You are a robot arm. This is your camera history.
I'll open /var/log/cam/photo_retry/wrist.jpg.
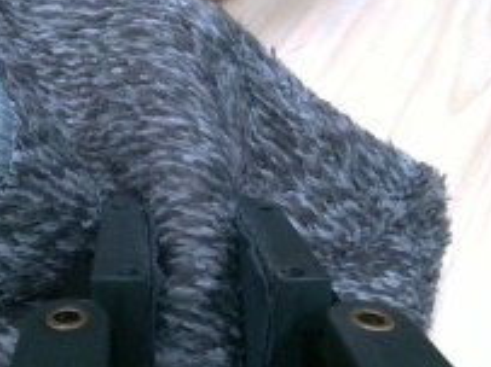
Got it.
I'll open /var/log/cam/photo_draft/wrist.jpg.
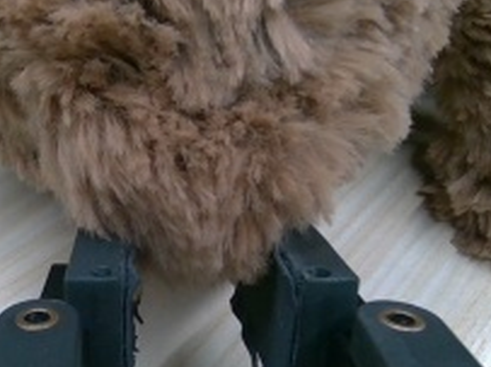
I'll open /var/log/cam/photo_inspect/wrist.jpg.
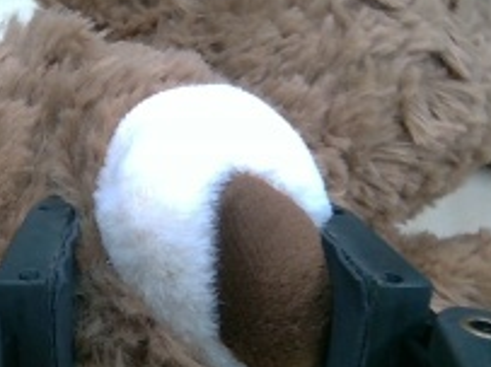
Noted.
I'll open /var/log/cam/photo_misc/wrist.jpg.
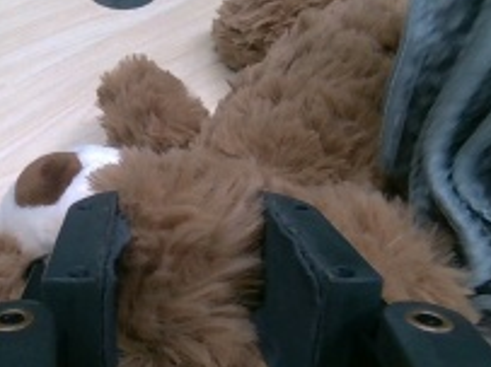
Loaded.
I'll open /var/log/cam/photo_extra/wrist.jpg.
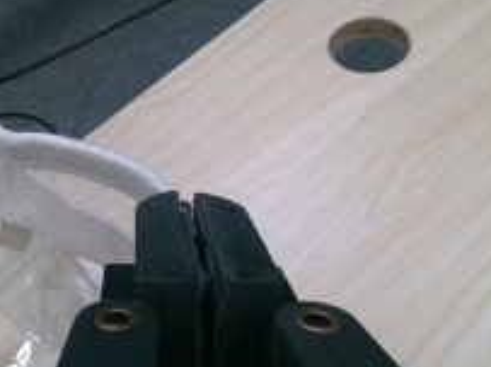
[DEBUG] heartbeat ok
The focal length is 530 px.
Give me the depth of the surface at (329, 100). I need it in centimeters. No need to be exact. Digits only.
35
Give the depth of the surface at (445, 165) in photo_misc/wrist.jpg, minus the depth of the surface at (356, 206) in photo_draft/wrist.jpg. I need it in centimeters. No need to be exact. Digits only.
-4
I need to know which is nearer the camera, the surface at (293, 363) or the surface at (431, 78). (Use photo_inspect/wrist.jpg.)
surface at (293, 363)
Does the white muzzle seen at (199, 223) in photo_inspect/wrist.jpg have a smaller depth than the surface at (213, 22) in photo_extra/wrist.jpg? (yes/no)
yes
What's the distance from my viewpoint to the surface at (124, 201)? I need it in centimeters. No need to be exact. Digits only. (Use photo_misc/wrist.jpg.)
10
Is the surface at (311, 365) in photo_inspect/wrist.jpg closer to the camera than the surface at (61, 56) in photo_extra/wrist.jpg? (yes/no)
yes
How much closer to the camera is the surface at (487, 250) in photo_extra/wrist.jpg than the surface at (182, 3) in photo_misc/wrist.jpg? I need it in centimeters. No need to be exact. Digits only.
7
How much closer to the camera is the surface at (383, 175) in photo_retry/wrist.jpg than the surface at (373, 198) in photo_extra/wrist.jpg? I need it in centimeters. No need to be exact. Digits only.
16
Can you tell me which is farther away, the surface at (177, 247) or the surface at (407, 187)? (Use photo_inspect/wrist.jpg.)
surface at (407, 187)
